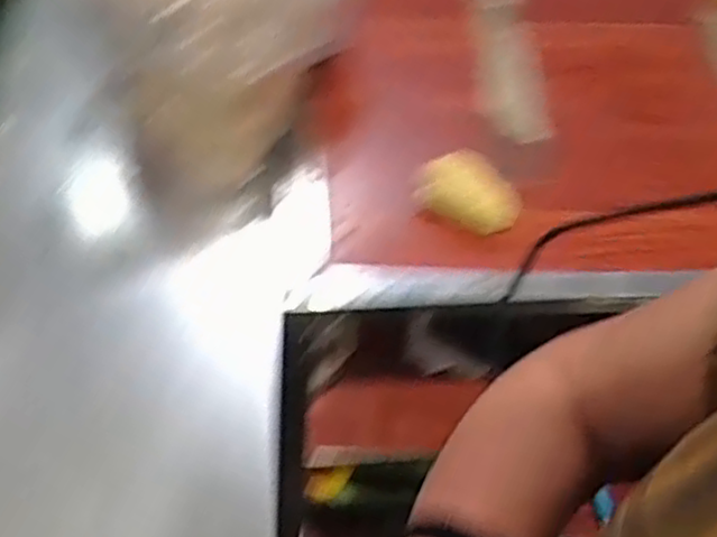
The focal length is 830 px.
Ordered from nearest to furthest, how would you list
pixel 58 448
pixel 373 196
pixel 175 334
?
pixel 58 448
pixel 175 334
pixel 373 196

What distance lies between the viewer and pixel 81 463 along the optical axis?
619 millimetres

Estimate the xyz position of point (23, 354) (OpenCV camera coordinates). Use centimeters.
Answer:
(-28.8, 7.4, 70.3)

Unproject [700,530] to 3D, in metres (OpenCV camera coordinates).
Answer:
(0.121, 0.093, 0.296)

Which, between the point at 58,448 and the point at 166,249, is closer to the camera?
the point at 58,448

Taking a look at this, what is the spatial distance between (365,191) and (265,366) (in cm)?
20.9

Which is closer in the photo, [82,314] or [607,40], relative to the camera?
[82,314]

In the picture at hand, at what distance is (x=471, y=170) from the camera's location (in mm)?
692

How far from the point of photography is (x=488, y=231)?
717mm

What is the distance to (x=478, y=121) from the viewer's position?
0.79 metres

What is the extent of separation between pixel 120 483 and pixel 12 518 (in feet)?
0.25

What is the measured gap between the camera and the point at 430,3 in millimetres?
872

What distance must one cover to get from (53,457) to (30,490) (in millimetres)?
33

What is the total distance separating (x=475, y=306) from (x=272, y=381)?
17.5 centimetres

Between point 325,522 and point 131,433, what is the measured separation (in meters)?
0.64

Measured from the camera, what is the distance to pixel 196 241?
2.492 feet

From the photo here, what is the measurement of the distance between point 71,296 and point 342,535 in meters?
0.68

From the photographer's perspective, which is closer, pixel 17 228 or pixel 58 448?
pixel 58 448

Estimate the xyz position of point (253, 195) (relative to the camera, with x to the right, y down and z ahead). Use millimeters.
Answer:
(-97, -67, 759)

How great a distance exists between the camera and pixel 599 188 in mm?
781

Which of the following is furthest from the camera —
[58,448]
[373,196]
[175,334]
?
[373,196]

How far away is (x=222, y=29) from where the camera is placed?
66.3 cm

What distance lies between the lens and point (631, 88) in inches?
31.53
